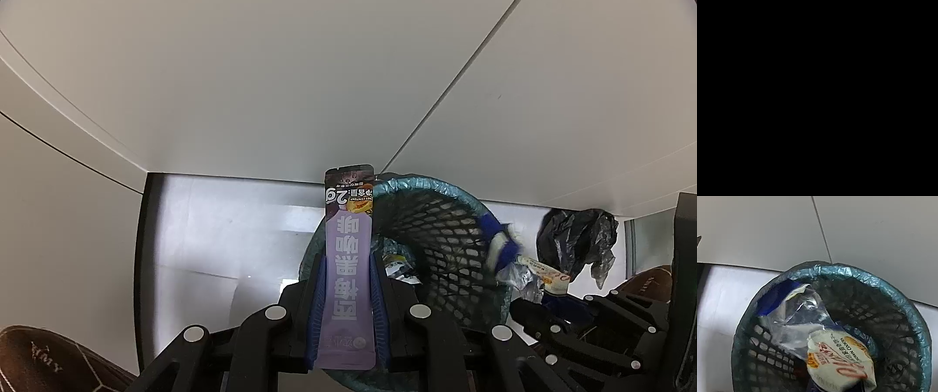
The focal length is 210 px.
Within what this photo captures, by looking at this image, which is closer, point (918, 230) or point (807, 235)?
point (918, 230)

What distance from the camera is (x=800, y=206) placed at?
20.7 centimetres

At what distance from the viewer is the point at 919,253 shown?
22.3 cm

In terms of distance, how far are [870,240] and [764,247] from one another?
0.606 ft

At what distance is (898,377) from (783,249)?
0.917 feet

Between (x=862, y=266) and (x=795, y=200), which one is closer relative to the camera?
(x=795, y=200)

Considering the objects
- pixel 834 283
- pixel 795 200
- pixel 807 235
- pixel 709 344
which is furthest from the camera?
pixel 709 344

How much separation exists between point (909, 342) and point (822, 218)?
197 mm

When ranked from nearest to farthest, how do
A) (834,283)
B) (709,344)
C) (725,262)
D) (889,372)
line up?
(834,283) < (889,372) < (725,262) < (709,344)

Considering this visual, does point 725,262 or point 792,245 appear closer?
point 792,245

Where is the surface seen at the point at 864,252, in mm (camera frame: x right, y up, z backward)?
(61, 56, -270)

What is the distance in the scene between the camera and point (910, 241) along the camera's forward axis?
207mm

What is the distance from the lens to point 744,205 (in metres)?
0.223

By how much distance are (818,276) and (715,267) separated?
0.499 m

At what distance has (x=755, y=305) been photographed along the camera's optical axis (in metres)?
0.286

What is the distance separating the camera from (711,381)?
1.784 ft

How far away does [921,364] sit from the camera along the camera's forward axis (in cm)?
22.7

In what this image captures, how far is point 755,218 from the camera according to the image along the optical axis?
25.1 centimetres

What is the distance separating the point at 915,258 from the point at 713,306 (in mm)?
585

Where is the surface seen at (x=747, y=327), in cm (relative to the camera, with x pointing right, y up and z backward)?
(-10.2, -4.5, -28.5)

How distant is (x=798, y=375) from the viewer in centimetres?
42.7

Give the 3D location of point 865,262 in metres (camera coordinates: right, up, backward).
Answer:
(0.069, 0.048, -0.298)

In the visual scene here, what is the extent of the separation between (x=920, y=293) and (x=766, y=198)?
296 mm
